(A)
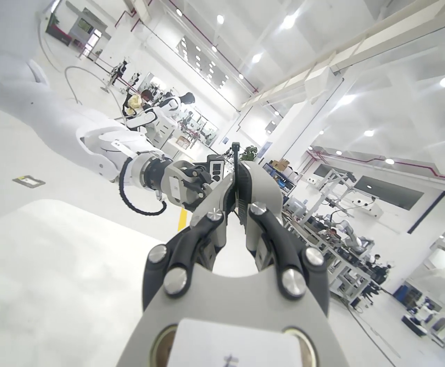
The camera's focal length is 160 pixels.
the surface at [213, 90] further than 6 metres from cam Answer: Yes
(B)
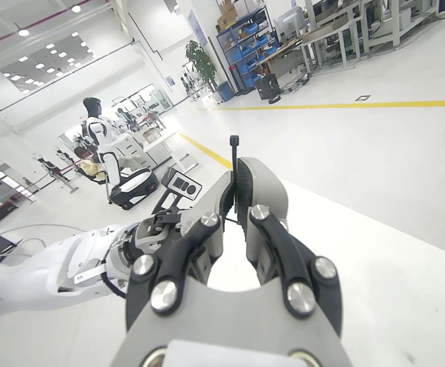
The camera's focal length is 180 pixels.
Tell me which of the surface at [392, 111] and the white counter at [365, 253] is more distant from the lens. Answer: The surface at [392, 111]
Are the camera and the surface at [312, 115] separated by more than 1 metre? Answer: Yes
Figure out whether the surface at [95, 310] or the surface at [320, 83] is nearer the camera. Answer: The surface at [95, 310]
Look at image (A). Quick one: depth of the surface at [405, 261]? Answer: Around 7.95 metres
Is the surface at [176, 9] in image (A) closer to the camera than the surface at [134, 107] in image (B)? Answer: No
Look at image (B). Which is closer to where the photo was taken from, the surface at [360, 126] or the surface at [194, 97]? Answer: The surface at [360, 126]
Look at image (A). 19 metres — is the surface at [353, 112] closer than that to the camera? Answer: Yes
